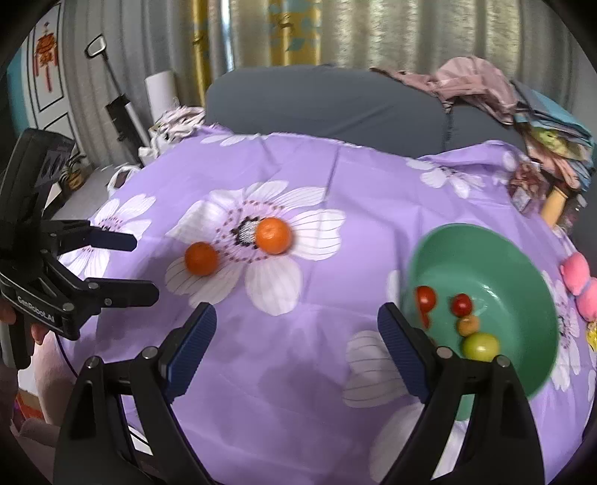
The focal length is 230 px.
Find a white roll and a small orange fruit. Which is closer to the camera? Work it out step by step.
White roll: at (160, 86), depth ≈ 80.1 cm
Small orange fruit: at (272, 234), depth ≈ 26.6 cm
Compare the depths: 26.6 < 80.1
Answer: small orange fruit
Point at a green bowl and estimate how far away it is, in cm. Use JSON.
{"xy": [459, 258], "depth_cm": 23.0}
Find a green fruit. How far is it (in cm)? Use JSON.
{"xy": [480, 346], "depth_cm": 15.8}
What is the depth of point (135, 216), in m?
0.343
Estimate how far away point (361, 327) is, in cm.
18.9
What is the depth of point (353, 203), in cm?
34.7
